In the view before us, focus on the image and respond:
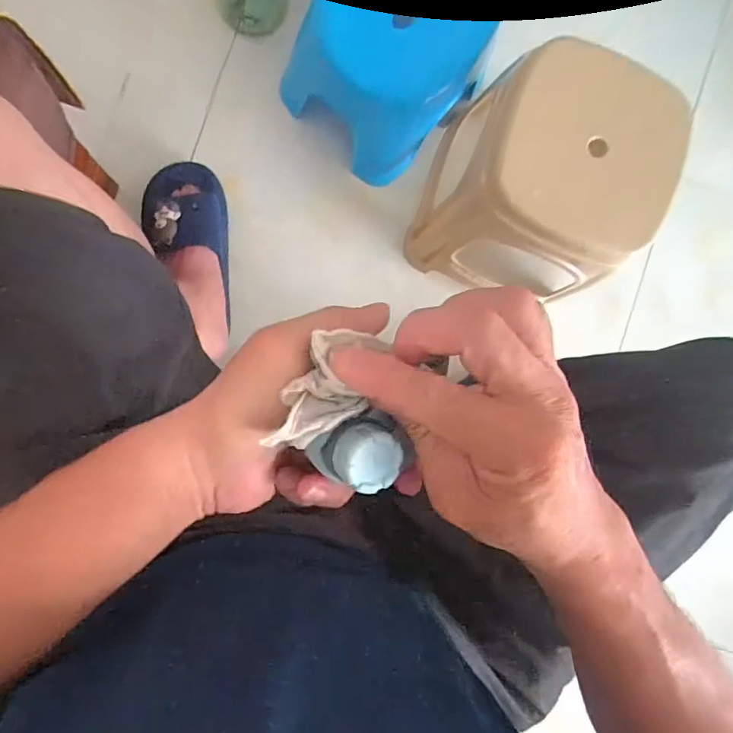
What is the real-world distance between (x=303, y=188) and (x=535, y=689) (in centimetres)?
71.5

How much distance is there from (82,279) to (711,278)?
1.155m

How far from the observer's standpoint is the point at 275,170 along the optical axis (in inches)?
32.36

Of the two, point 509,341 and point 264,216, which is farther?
point 264,216

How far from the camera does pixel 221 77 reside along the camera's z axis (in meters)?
0.815

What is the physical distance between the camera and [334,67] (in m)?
0.715

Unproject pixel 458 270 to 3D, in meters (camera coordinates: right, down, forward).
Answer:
(0.139, -0.145, 0.779)

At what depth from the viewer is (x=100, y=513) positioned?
0.247m

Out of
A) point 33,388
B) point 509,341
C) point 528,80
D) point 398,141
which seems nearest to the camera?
point 509,341

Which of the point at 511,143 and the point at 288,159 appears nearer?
the point at 511,143

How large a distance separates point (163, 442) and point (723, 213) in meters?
1.242

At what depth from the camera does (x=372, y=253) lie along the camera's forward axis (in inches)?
33.17

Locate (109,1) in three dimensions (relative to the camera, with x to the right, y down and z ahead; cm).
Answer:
(-41.2, -58.4, 82.7)

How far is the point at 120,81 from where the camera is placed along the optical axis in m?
0.797

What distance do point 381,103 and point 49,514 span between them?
2.248 ft

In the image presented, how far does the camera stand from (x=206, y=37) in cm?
82.0

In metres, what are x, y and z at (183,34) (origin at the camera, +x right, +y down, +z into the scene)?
(-0.291, -0.529, 0.825)

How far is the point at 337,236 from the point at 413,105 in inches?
8.72

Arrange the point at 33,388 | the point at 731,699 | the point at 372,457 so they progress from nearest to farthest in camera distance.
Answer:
the point at 372,457
the point at 731,699
the point at 33,388

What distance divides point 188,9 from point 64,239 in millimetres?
696

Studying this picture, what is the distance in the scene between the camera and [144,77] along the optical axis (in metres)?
0.807

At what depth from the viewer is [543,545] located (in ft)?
0.808

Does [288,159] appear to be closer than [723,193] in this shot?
Yes
